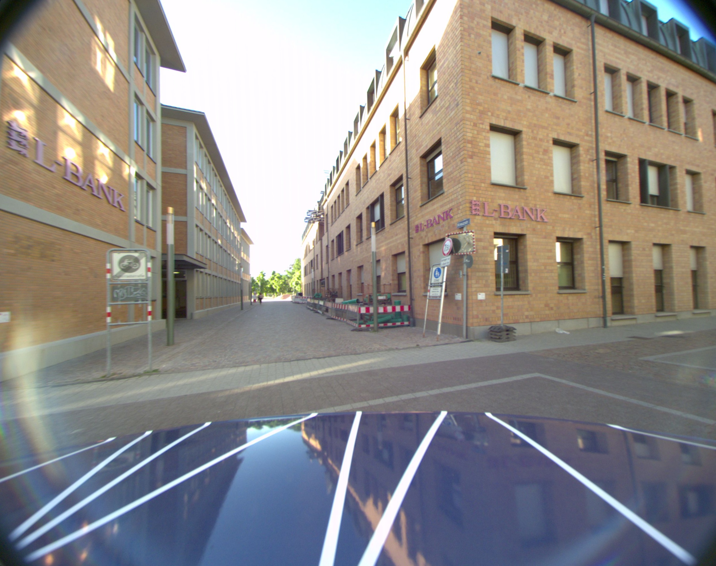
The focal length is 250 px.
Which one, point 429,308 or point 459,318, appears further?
point 429,308

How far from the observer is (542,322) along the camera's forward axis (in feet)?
29.4

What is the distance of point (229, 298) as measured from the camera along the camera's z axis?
29516mm

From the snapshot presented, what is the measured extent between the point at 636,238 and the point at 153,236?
21.5 m

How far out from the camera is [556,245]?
9318 millimetres

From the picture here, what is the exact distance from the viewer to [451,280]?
8.81 metres

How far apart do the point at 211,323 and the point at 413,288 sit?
1192 centimetres

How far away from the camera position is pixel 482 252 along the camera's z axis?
8190mm

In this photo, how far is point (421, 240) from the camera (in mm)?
10539

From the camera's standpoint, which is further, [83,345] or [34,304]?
[83,345]

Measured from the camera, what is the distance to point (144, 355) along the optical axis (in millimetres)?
7396

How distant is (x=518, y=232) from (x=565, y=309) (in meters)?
3.56

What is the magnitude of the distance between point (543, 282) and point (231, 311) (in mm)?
24673

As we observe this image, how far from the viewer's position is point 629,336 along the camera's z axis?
879cm

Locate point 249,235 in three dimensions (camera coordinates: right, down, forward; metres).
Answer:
(-20.97, -9.61, 47.95)

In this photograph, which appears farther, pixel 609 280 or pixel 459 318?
pixel 609 280

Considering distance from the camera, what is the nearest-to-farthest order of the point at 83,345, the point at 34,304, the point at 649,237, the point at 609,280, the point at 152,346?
the point at 34,304 < the point at 83,345 < the point at 152,346 < the point at 609,280 < the point at 649,237

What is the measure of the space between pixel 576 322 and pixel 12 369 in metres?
15.8

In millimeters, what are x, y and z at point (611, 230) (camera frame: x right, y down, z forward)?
(10345, -2274, 10307)

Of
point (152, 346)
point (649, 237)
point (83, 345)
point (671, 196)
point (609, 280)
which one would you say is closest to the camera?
point (83, 345)

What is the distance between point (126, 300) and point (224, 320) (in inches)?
286

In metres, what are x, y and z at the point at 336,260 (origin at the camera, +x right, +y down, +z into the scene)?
(-2.38, -2.62, 25.78)

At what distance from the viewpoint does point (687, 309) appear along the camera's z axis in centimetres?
1200
